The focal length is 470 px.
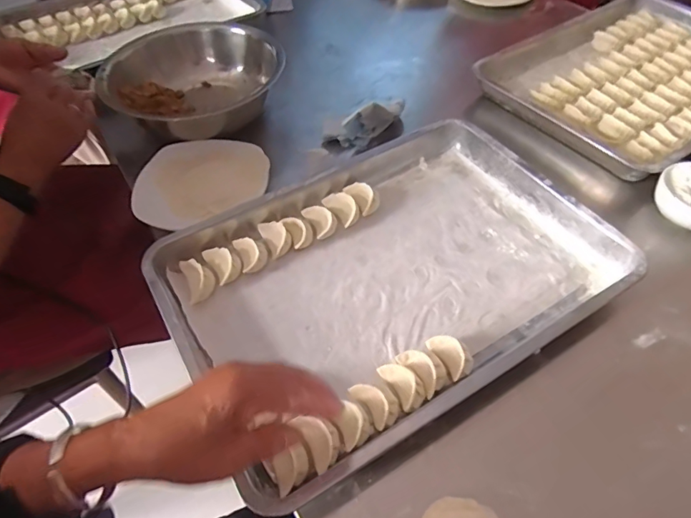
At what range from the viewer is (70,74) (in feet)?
2.397

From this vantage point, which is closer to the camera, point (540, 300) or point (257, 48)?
point (540, 300)

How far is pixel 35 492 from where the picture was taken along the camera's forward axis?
0.288 meters

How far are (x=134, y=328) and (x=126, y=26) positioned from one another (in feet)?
2.257

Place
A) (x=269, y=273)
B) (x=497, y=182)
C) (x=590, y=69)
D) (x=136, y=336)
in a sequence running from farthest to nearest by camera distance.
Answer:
1. (x=590, y=69)
2. (x=136, y=336)
3. (x=497, y=182)
4. (x=269, y=273)

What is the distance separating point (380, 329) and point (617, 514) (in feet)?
0.894

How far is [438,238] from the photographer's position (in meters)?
0.605

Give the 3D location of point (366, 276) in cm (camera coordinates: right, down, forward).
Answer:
(2.6, 2.1, 57.5)

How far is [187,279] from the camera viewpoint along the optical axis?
566 millimetres

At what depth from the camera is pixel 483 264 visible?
0.580 meters

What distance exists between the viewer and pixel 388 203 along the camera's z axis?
2.142ft

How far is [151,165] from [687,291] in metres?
0.728

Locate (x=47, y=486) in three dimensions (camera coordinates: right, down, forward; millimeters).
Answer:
(-185, 141, 291)

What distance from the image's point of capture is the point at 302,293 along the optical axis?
55.9 cm

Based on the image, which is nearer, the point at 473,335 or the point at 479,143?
the point at 473,335

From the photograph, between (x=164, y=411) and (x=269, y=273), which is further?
(x=269, y=273)

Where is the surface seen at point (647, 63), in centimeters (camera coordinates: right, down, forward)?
(54.0, -34.9, 83.4)

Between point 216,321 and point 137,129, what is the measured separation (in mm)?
386

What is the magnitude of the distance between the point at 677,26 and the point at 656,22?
0.128 feet

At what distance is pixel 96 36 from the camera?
98.7 cm

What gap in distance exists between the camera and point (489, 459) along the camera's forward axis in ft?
1.526

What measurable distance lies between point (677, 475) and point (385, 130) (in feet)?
1.938

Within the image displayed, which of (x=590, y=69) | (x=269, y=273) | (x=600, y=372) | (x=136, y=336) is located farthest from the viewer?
(x=590, y=69)
